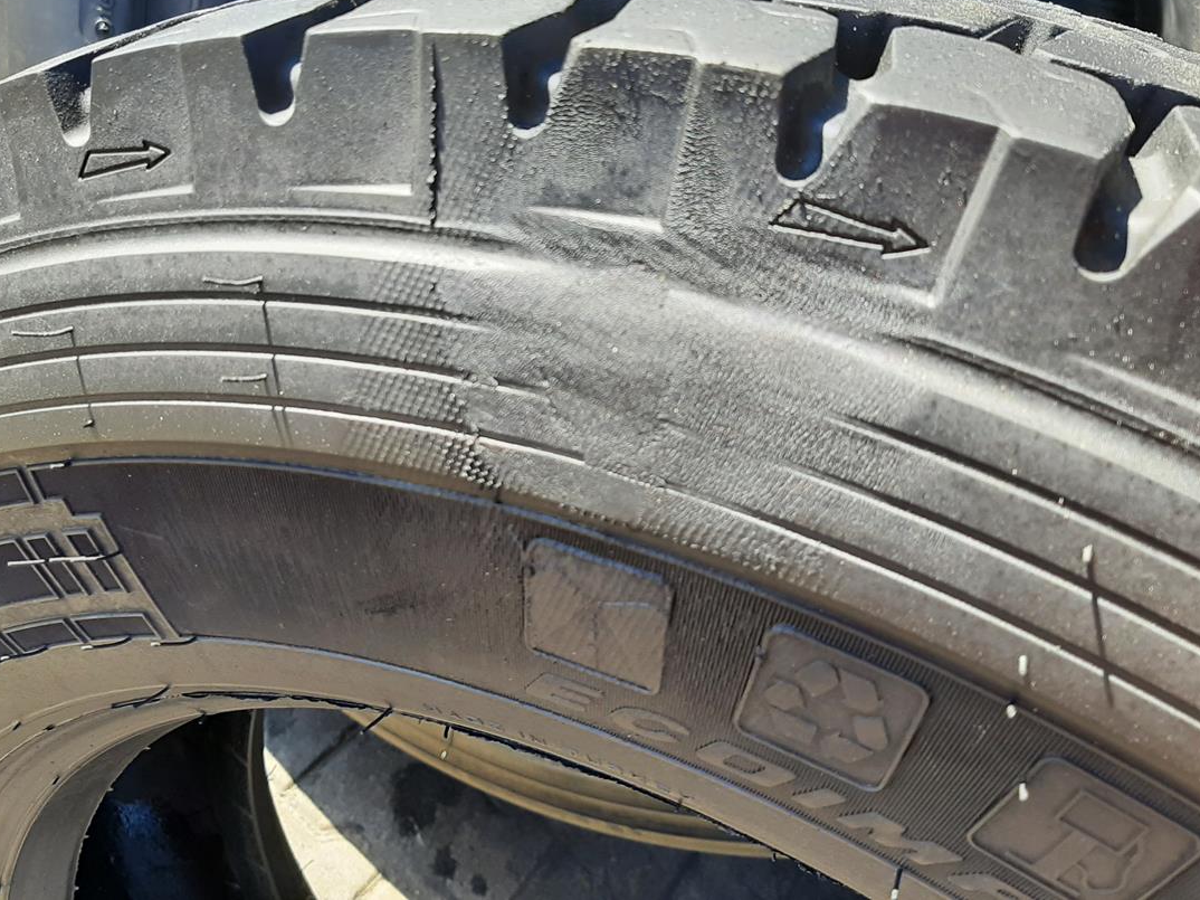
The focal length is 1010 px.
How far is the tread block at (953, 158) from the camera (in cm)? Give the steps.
Edges: (824, 127), (1085, 219)
Real size ≈ 5.3 cm
Size in the image = sqrt((1085 - 824)^2 + (219 - 127)^2) = 277 px
Distance = focal length * real size / size in the image = 1010 * 5.3 / 277 = 19.3 cm
